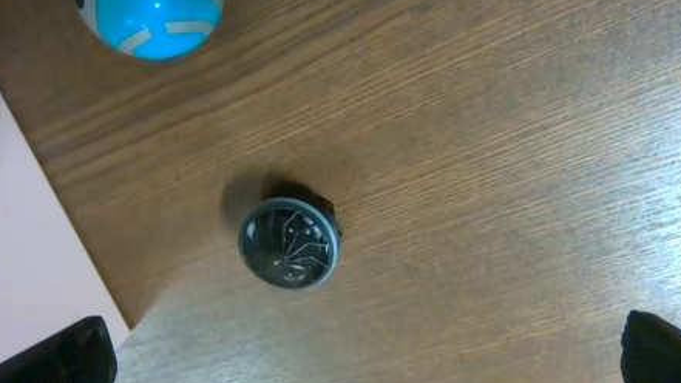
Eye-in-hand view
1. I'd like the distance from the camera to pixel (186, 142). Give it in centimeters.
27.3 centimeters
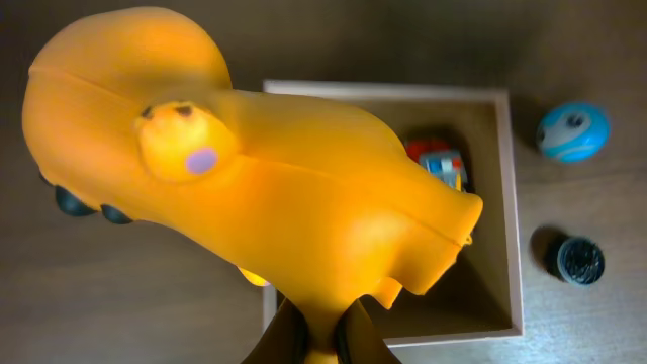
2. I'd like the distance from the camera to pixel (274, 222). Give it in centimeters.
7.4 centimeters
